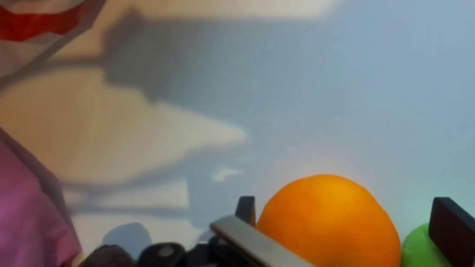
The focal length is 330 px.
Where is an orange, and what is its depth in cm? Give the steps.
Pixel: (329, 223)
Endpoints: (280, 189), (399, 264)
Size in pixels = sqrt((399 - 280)**2 + (264 - 189)**2) = 141 px
Real size ~ 7.8 cm
Depth = focal length * real size / size in pixels = 330 * 7.8 / 141 = 18.3 cm
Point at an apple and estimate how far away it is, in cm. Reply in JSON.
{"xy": [423, 256], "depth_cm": 17.3}
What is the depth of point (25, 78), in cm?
18.2
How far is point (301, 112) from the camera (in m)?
0.188
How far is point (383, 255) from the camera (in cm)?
17.4
